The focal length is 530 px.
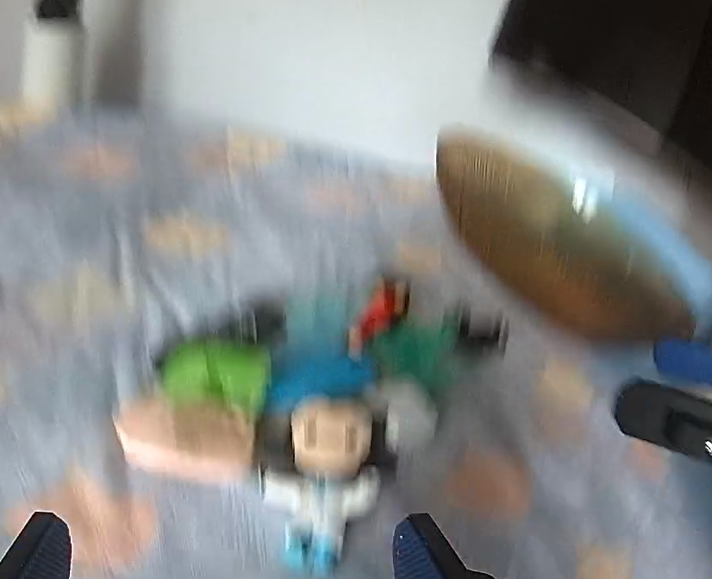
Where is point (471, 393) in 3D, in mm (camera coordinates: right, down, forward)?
(66, 56, 292)

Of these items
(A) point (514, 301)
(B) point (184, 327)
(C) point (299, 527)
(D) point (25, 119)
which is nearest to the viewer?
(C) point (299, 527)

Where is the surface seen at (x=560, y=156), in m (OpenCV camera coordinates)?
(0.263, -0.172, 0.623)

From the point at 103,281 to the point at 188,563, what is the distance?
0.532 feet

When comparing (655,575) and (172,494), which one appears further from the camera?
(655,575)

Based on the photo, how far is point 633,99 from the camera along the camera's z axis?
47.6cm

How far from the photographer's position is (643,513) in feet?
0.89

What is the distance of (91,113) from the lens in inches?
13.12

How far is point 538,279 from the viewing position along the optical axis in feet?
1.12

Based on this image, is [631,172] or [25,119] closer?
[25,119]

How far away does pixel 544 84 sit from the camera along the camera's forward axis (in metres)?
0.56

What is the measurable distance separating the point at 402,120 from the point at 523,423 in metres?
0.35

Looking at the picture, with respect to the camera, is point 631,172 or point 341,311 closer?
point 341,311

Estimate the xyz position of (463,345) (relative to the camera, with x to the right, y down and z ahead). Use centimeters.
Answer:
(6.7, 3.2, 32.3)

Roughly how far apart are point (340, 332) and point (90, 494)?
14.4cm

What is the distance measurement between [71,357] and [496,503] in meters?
0.21

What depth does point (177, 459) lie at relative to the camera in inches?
7.31

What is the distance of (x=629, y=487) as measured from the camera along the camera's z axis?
0.929 ft

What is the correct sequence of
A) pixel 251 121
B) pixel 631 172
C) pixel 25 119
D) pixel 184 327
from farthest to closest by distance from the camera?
1. pixel 631 172
2. pixel 251 121
3. pixel 25 119
4. pixel 184 327

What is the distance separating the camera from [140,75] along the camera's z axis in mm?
411

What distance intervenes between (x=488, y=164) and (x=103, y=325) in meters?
0.40

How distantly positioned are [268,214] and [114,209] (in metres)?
0.11

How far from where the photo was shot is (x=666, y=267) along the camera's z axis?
46.1cm
